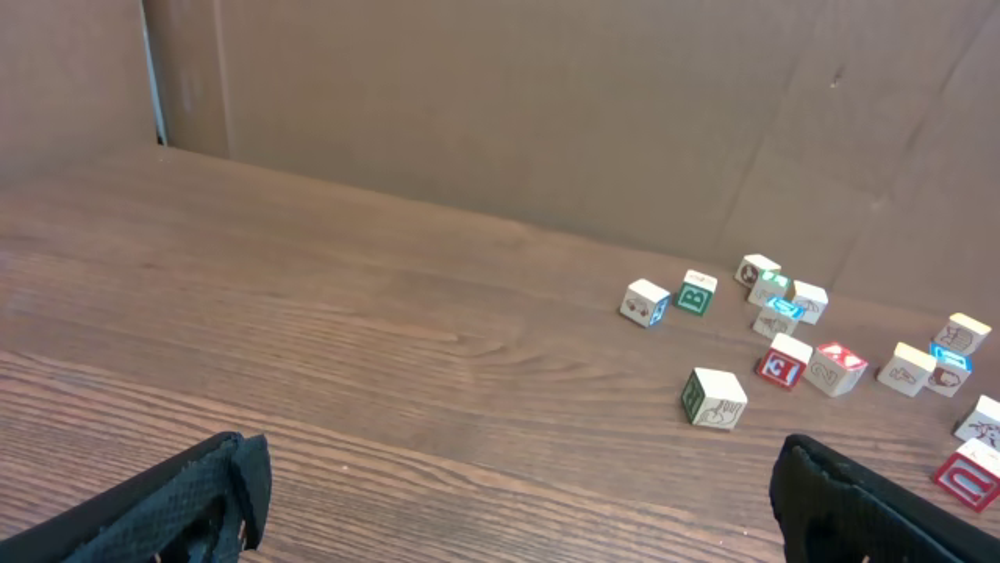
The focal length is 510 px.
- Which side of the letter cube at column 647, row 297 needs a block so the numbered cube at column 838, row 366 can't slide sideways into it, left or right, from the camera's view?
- Right
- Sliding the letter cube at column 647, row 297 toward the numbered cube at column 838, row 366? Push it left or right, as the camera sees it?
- Right
